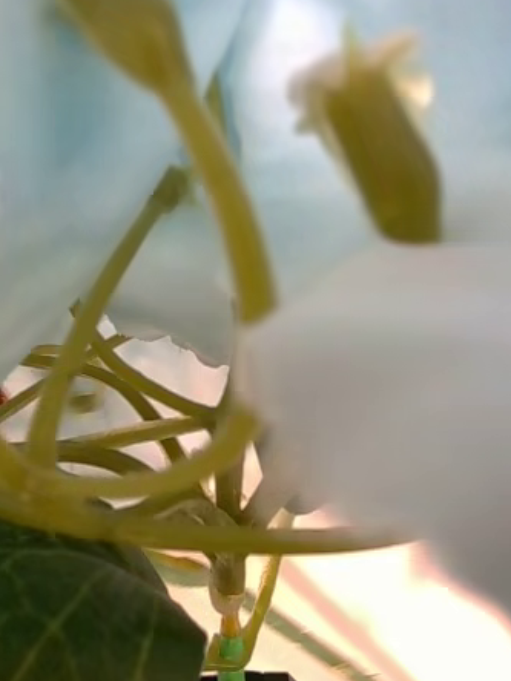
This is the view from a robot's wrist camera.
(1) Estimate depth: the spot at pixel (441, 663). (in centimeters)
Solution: 20.4 cm
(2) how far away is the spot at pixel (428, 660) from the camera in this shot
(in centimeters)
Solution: 20.2 cm
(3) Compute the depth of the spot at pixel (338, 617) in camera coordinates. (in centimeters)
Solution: 19.0 cm
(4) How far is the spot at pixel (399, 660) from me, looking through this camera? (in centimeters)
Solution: 20.1 cm
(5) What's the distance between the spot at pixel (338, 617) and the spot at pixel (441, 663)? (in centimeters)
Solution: 4.6 cm
